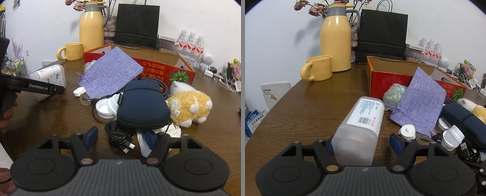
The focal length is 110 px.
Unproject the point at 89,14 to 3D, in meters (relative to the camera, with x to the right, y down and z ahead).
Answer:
(-0.158, -0.438, 0.432)

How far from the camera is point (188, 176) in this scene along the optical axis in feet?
0.123

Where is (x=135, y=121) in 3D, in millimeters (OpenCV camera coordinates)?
(17, 22, 120)

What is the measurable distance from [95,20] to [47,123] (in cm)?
52.8

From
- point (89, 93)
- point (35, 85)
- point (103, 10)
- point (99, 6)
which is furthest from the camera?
point (103, 10)

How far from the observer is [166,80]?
285 mm

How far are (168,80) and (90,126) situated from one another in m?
0.230

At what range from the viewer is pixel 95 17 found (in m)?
0.445

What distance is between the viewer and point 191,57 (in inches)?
20.95

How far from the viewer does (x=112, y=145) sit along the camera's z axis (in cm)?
14.5

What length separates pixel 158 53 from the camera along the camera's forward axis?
1.470 ft

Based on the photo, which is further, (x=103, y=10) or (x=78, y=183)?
(x=103, y=10)

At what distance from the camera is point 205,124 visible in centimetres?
19.1

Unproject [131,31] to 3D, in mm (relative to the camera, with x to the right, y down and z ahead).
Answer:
(65, -399, 564)

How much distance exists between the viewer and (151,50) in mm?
450

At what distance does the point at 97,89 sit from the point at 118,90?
0.049 metres

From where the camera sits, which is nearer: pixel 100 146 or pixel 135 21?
pixel 100 146

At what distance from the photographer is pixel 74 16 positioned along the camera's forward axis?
0.679 meters

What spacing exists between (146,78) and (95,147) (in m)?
0.218

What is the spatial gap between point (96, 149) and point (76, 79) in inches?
9.26

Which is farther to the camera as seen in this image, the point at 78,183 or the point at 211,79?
the point at 211,79

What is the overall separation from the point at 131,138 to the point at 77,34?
3.085ft

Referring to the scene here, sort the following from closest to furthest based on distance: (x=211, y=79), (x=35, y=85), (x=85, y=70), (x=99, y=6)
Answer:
(x=35, y=85) < (x=85, y=70) < (x=99, y=6) < (x=211, y=79)
